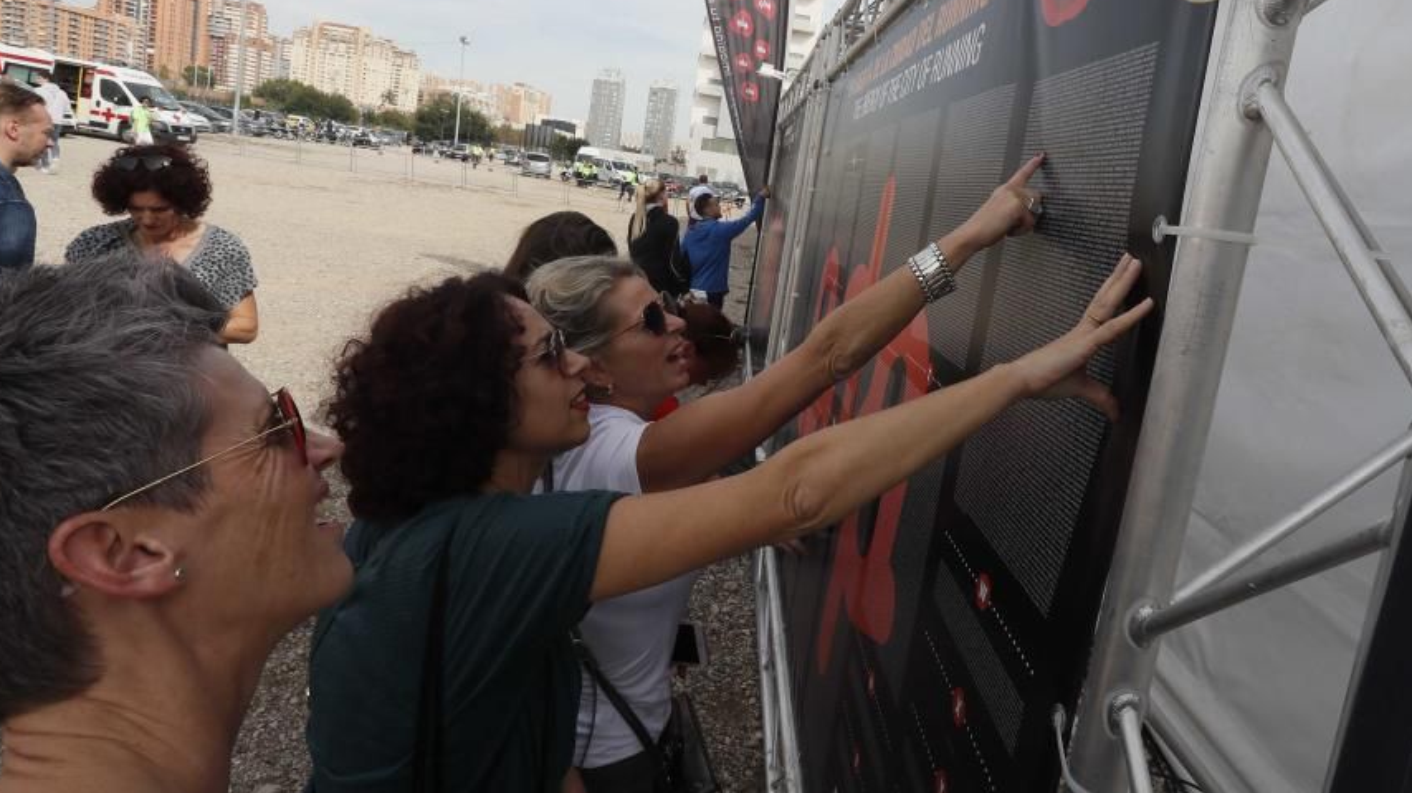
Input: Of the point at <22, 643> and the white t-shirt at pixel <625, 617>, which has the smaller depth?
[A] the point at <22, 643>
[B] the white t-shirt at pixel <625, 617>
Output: [A]
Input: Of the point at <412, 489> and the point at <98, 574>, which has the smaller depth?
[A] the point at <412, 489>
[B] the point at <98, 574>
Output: [B]
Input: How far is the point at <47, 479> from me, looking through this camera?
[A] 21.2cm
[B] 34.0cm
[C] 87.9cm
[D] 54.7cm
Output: [C]
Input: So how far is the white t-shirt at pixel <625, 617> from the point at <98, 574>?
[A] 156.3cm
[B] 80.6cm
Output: [B]
